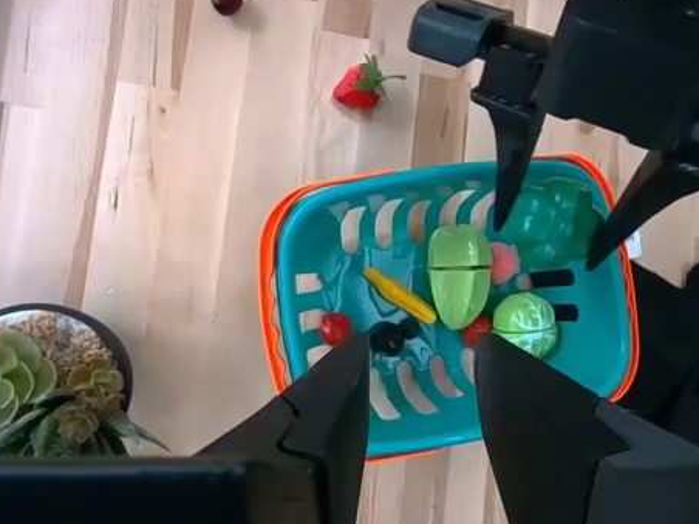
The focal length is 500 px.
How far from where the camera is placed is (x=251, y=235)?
0.379 m

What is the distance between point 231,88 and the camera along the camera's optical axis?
38.4 centimetres

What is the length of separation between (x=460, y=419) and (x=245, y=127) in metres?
0.259

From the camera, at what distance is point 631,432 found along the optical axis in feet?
0.202

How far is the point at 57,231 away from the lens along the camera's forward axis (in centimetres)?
36.0

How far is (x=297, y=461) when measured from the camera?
0.055m

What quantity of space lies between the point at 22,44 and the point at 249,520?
430 millimetres

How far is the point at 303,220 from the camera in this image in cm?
29.3

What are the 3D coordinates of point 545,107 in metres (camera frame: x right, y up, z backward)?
(0.065, 0.051, -0.162)

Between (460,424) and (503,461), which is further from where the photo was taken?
(460,424)

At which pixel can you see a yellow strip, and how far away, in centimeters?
(401, 292), 37.6 centimeters

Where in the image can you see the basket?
[300, 283]

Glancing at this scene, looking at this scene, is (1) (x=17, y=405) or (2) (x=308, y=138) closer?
(1) (x=17, y=405)

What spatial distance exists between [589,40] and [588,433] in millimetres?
125

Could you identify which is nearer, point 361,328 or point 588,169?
point 588,169

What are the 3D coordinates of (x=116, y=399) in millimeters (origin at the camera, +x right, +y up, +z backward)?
(-128, -76, -284)

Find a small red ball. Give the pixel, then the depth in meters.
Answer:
(336,325), 0.364 meters

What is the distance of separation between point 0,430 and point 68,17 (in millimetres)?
280

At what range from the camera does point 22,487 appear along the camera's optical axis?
0.036 m

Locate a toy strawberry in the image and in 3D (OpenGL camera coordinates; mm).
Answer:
(365,84), at (13, 130, -369)

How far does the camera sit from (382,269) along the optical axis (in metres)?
0.388
